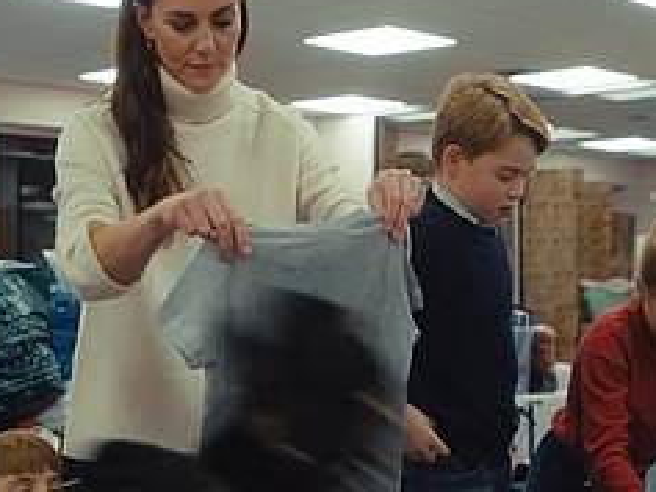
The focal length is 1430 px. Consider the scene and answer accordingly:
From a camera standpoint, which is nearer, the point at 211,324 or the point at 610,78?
the point at 211,324

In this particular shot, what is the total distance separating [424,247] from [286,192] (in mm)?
339

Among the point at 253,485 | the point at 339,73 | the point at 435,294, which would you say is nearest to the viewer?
the point at 253,485

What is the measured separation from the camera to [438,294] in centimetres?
175

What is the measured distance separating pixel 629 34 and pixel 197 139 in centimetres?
570

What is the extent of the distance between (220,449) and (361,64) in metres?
6.50

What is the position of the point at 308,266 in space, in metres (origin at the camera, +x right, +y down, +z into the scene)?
(-0.02, 0.02, 1.30)

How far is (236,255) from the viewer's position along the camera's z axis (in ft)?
4.09

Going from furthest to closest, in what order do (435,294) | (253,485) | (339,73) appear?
1. (339,73)
2. (435,294)
3. (253,485)

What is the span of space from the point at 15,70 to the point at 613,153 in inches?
260

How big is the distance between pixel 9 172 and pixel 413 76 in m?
2.61

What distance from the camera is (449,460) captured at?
5.75 ft

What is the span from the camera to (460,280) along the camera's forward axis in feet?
5.74

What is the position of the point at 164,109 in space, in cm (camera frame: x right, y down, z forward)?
(-16, -13, 138)

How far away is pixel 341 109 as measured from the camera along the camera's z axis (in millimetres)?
9438

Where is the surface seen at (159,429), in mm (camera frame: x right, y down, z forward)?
(-158, 172, 1342)

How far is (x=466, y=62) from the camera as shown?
24.9 feet

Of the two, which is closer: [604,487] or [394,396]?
[394,396]

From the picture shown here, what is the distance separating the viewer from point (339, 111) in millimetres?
9564

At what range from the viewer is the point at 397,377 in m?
1.35

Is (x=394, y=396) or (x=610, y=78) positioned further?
(x=610, y=78)

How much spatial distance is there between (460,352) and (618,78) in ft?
22.3

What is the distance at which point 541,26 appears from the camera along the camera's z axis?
6.58 meters
